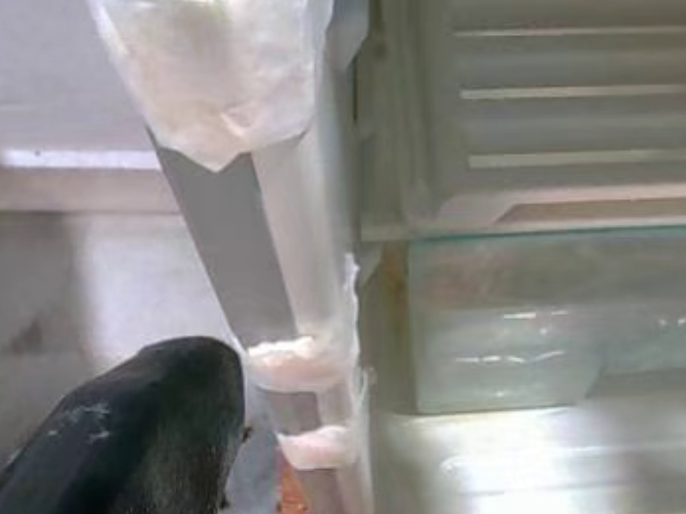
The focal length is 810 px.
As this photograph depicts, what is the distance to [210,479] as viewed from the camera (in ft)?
0.30

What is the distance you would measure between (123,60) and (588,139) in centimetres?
23.1

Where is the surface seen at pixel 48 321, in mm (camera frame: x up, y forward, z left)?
(-69, 868, 303)

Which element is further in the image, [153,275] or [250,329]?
[153,275]

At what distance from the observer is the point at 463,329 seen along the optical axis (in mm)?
421

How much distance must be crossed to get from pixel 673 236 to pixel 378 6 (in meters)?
0.17

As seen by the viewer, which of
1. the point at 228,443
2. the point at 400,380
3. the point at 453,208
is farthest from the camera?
the point at 400,380

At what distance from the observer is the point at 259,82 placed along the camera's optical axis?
147mm

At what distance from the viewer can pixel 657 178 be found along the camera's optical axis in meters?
0.31

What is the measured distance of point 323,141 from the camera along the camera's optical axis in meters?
0.18

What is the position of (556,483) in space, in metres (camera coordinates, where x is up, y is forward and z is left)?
(-0.147, 0.495, -0.138)

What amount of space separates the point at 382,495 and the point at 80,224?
1.813 ft

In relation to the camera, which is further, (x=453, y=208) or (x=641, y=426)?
(x=641, y=426)

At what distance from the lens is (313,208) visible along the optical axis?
186 mm

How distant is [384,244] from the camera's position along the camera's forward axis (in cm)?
33.9

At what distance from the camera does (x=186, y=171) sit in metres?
0.16

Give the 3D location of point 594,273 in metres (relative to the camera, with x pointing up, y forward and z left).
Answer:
(-0.008, 0.369, -0.119)

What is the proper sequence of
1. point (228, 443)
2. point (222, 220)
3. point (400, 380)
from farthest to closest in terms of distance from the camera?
point (400, 380) → point (222, 220) → point (228, 443)

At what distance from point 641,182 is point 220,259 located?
19.4 centimetres

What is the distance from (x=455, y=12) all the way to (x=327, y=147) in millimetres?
201

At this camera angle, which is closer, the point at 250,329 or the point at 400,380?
the point at 250,329

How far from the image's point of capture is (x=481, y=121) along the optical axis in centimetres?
33.6

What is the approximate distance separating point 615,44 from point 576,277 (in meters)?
0.11
